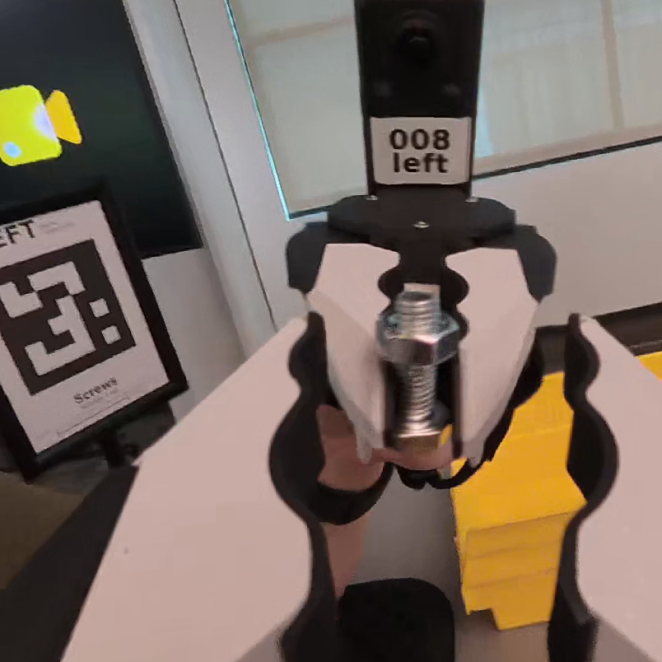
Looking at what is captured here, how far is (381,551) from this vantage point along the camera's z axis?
0.582m

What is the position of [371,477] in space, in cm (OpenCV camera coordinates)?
(2.3, 7.5, 33.4)

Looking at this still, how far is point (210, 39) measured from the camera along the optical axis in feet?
9.124

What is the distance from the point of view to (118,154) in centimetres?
146.2

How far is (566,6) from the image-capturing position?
261.8cm

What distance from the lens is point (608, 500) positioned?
79mm

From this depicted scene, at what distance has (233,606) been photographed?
0.242ft

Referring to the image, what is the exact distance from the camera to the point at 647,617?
2.51 inches

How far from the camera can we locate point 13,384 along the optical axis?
859mm

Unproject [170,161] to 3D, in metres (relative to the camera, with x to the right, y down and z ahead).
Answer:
(-0.304, -0.334, 1.449)

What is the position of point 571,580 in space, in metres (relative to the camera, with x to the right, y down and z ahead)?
(0.027, 0.028, 0.070)

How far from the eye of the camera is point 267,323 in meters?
3.002
